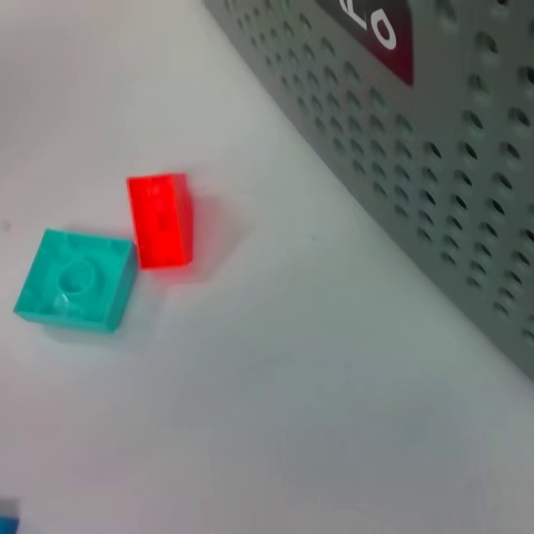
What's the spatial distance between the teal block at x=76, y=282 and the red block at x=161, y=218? Roughly 1.4 inches.
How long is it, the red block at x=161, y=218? Estimated 1.2 inches.
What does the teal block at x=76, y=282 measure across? My estimate is 1.3 inches.
